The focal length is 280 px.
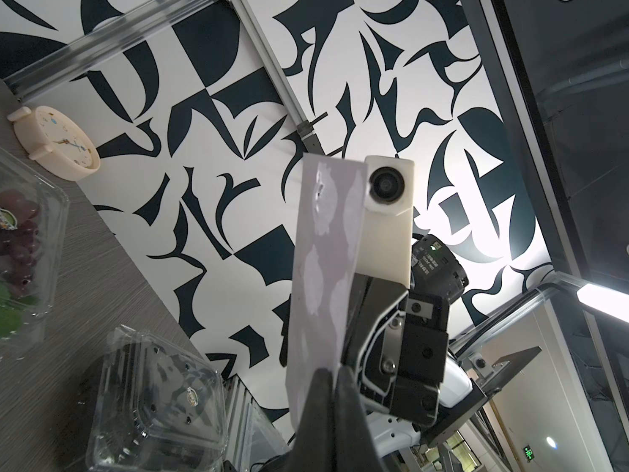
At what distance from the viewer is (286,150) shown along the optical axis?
26.37 inches

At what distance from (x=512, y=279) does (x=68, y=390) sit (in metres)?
0.982

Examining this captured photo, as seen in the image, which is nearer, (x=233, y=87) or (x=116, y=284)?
(x=116, y=284)

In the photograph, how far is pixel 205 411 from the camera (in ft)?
1.424

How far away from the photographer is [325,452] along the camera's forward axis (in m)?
0.062

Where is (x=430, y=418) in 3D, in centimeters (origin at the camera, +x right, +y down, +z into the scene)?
(6.2, 9.1, 15.1)

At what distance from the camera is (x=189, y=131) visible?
63.9 centimetres

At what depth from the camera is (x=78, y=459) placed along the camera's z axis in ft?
1.021

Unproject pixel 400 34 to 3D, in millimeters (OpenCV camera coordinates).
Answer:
(207, -452, 653)

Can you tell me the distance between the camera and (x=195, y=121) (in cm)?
63.7

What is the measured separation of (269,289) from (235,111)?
40.2cm

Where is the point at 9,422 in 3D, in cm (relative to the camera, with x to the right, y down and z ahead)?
(-29.8, 17.1, 30.0)

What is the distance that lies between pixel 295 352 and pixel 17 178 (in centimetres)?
41.6

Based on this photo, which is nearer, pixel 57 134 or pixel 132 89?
pixel 57 134

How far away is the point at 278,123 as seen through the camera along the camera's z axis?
657 millimetres

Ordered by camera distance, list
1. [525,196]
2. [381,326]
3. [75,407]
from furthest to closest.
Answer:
1. [525,196]
2. [75,407]
3. [381,326]

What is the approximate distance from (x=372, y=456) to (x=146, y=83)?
75.1cm

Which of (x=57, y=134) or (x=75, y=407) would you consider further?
(x=57, y=134)

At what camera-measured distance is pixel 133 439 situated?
321mm

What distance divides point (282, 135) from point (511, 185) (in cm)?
62.9

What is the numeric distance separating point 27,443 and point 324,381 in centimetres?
39.6

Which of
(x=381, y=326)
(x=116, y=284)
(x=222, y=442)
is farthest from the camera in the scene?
(x=116, y=284)

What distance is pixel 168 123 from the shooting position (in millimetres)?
632
